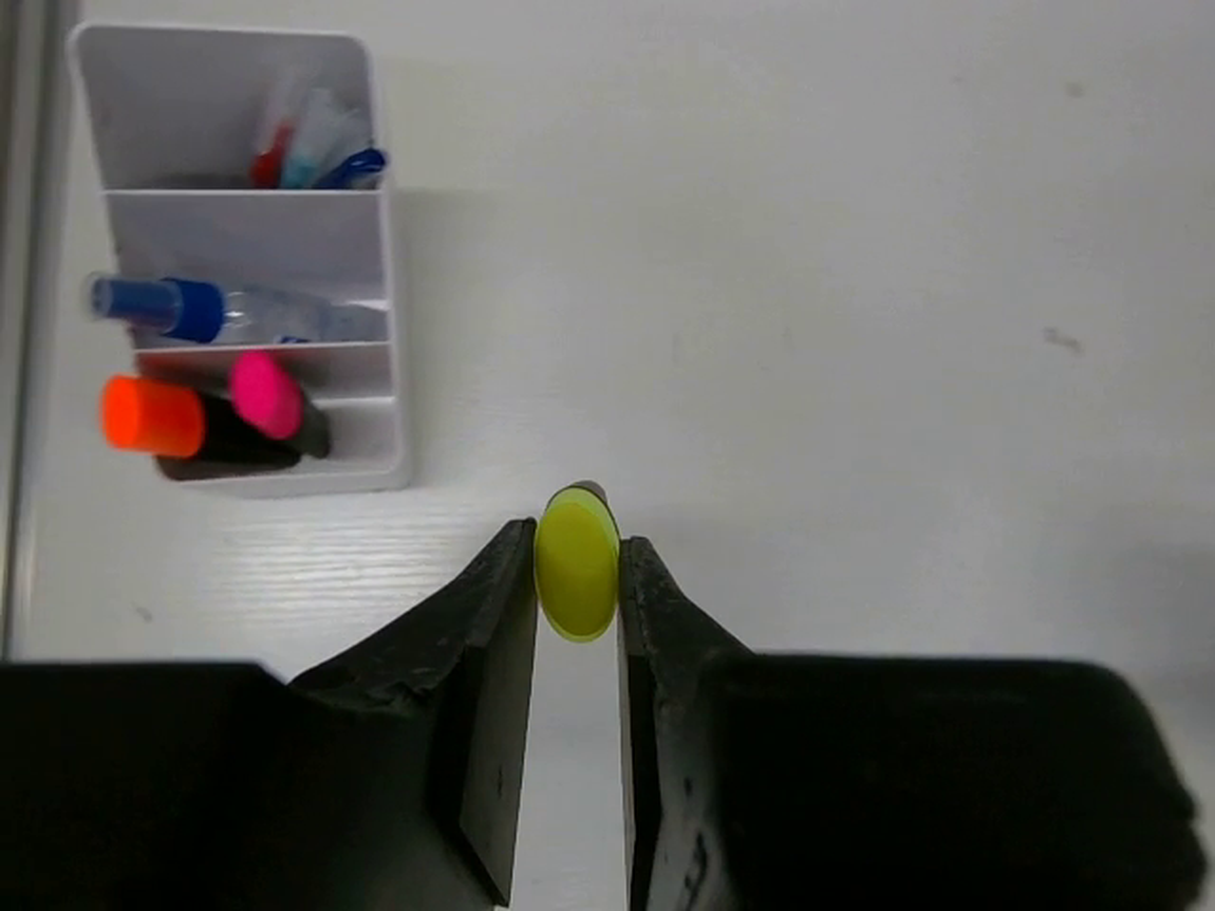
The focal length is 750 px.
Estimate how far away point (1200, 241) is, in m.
0.47
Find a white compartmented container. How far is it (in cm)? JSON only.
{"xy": [175, 95], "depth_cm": 27.1}
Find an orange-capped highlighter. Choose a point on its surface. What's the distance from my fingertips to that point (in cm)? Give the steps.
Where the fingertips would meet: pixel (577, 545), depth ≈ 14.9 cm
Orange-capped highlighter: pixel (149, 416), depth ≈ 25.7 cm
Forward = object depth - fingertip depth = 25.7 - 14.9 = 10.8 cm
Right of the fingertips ≈ -15.3 cm
Down from the fingertips ≈ -3.3 cm
Distance = sqrt(forward^2 + right^2 + down^2) = sqrt(10.8^2 + (-15.3)^2 + (-3.3)^2) = 19.0 cm
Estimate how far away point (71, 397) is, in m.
0.35
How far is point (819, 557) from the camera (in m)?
0.40
